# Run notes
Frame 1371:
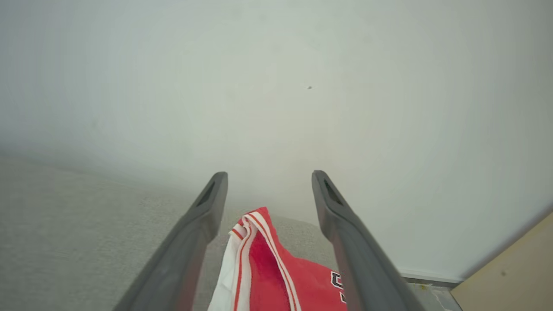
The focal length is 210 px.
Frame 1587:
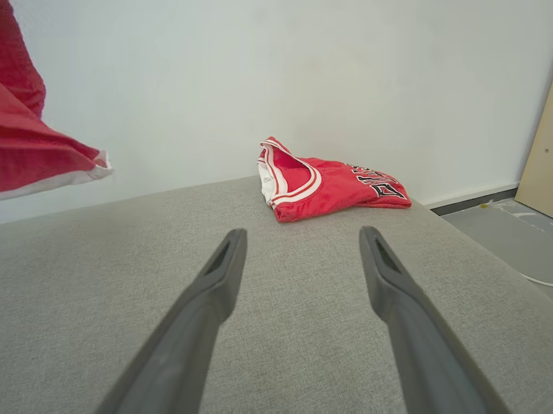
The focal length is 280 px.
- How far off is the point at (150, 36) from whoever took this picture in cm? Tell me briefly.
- 55.8 cm or so.
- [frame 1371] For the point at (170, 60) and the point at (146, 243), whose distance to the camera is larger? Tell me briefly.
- The point at (170, 60), I'd say.
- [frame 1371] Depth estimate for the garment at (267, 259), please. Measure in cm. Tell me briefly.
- Somewhere near 27.8 cm.
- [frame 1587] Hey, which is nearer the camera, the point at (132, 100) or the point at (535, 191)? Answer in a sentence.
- The point at (132, 100) is closer to the camera.
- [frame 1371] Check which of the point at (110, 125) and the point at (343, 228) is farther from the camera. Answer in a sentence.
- The point at (110, 125), it's more distant.
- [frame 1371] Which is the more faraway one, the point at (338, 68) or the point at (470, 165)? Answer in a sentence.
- The farther one is the point at (470, 165).
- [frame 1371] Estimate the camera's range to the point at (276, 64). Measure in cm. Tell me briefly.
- About 37.0 cm from the camera.
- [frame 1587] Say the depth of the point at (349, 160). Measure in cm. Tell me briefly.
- About 75.6 cm.
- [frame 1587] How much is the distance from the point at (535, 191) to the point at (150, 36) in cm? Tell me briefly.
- Roughly 121.6 cm.
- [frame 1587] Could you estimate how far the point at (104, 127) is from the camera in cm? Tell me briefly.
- Looks like 60.8 cm.
